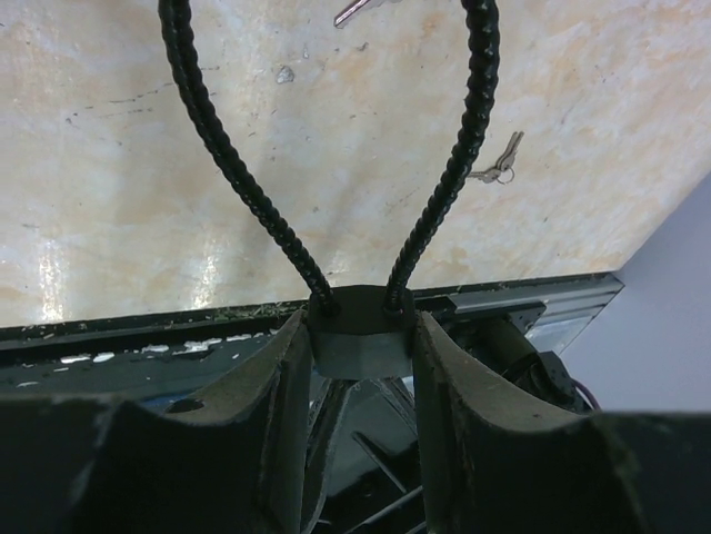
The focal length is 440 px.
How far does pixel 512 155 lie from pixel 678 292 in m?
0.469

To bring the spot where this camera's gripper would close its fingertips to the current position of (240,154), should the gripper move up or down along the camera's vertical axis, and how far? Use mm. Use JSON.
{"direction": "up", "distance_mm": 79}

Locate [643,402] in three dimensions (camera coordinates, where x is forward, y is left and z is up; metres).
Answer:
(0.679, -0.447, -0.212)

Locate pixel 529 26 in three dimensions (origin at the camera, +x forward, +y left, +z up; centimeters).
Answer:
(26.0, -10.2, 14.6)

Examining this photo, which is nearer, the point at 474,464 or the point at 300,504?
the point at 474,464

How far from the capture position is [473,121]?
87mm

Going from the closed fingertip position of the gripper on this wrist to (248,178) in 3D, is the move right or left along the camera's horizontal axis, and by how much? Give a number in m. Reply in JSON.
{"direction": "left", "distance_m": 0.027}

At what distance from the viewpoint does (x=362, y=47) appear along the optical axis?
221mm

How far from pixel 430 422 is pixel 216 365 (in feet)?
0.921

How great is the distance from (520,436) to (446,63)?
0.250m

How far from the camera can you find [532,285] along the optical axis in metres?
0.533

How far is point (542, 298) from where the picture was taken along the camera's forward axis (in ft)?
1.865

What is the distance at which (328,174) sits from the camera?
0.876ft

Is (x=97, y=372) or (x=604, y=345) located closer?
(x=97, y=372)

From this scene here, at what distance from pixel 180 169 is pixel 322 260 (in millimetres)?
126

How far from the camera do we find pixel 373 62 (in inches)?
9.05

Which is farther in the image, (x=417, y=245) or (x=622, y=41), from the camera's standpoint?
(x=622, y=41)

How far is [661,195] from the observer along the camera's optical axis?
52.6cm

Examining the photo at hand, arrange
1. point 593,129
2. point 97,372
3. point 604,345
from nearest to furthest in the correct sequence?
1. point 97,372
2. point 593,129
3. point 604,345

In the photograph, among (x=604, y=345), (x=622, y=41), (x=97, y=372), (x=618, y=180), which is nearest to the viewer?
(x=97, y=372)

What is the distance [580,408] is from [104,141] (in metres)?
0.458

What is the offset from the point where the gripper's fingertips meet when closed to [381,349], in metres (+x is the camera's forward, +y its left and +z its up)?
(-0.017, -0.005, -0.006)

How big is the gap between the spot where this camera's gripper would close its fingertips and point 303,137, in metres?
0.134

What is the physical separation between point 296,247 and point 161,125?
13.1 cm

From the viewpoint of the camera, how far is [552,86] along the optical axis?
30.6 cm

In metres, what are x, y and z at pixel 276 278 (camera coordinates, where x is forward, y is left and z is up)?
(0.310, 0.061, -0.008)

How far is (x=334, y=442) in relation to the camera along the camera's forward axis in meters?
0.172
